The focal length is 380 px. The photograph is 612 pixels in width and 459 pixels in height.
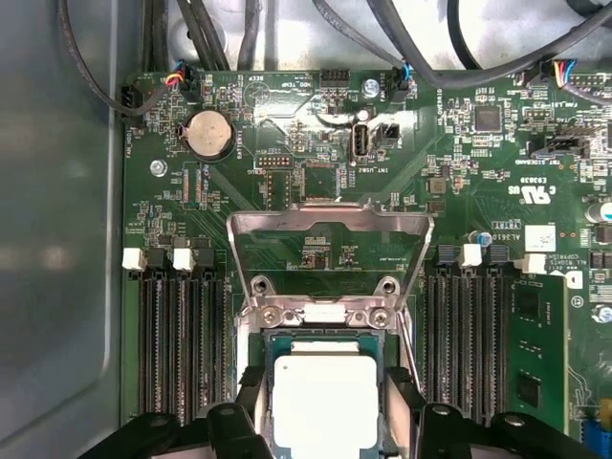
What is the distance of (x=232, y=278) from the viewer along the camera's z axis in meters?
0.166

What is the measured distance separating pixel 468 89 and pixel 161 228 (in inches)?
5.88

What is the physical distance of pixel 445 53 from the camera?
0.180 metres

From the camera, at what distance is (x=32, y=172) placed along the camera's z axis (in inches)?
4.65

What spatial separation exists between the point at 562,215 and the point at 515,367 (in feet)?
0.226

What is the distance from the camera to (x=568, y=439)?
0.093m

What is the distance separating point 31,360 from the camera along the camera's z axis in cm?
11.8

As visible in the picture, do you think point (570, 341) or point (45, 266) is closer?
point (45, 266)

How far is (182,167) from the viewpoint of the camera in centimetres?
16.9

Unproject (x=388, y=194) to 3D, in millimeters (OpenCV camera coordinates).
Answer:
(37, -17, 166)

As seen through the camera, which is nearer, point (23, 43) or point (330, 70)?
point (23, 43)

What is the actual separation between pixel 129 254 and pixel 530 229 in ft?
0.554

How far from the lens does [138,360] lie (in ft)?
0.541

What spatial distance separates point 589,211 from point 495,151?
48 millimetres

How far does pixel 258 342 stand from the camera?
0.163m

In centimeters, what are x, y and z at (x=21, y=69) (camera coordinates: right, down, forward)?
(-8.5, -5.0, 11.4)
